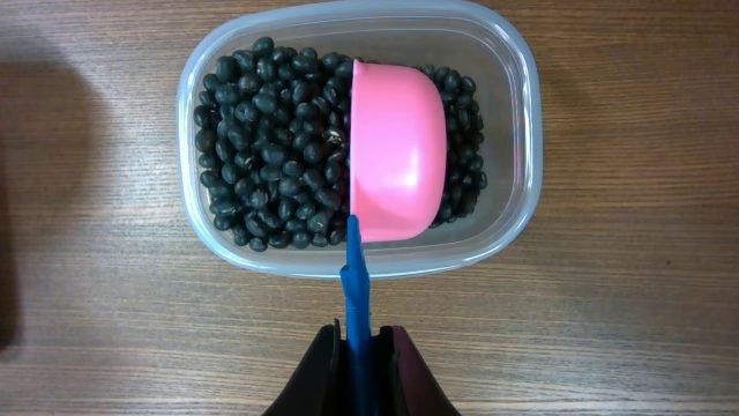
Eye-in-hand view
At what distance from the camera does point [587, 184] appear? About 23.0 cm from the camera.
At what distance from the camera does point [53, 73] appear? About 24.6 cm from the camera.
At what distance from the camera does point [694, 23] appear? About 22.4 cm from the camera.
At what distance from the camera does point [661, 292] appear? About 22.9 cm from the camera.
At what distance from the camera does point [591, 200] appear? About 23.0 cm from the camera.
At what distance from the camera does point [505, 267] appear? About 23.4 cm from the camera.
